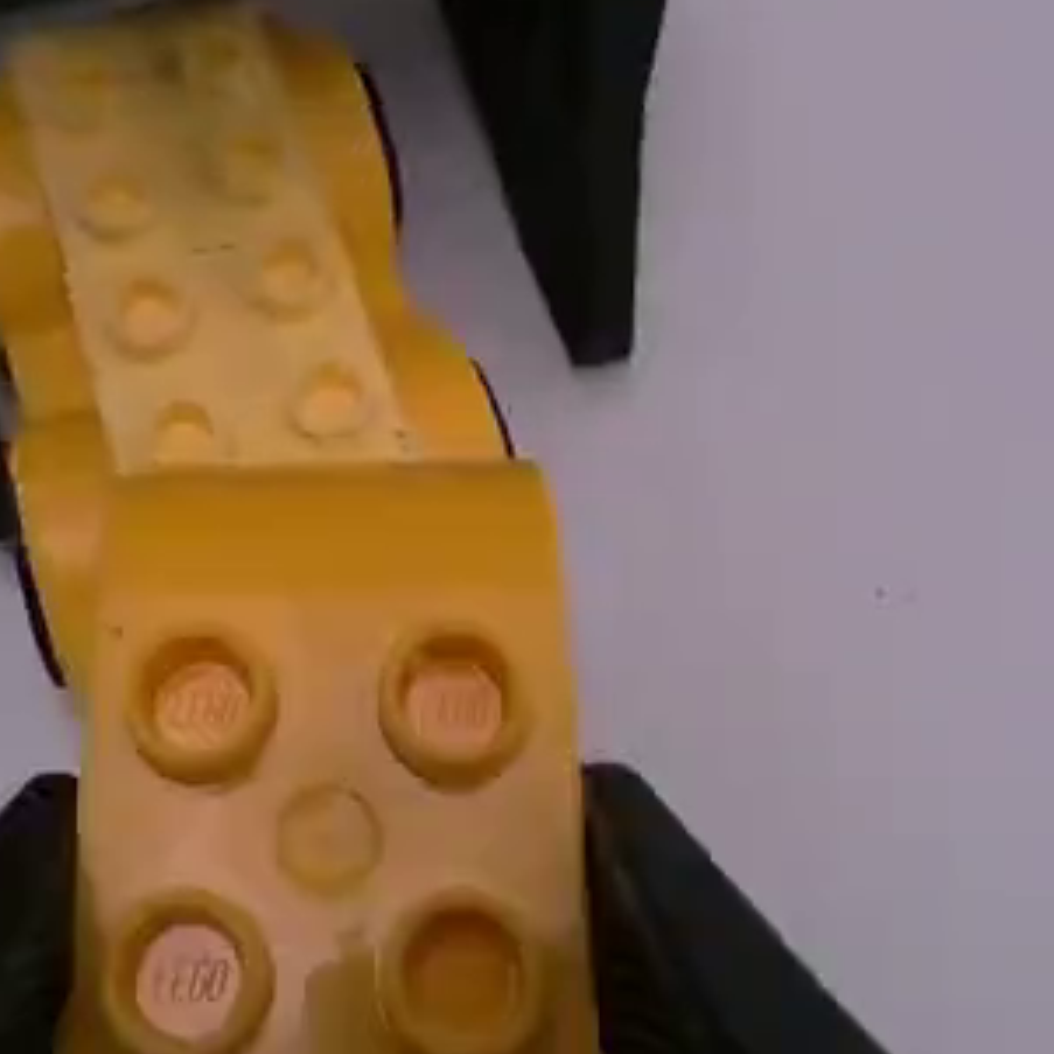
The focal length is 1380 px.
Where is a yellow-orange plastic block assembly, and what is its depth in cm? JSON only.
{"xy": [327, 898], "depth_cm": 8.6}
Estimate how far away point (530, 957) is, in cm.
8.3
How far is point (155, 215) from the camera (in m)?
0.160
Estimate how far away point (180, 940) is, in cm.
8.5
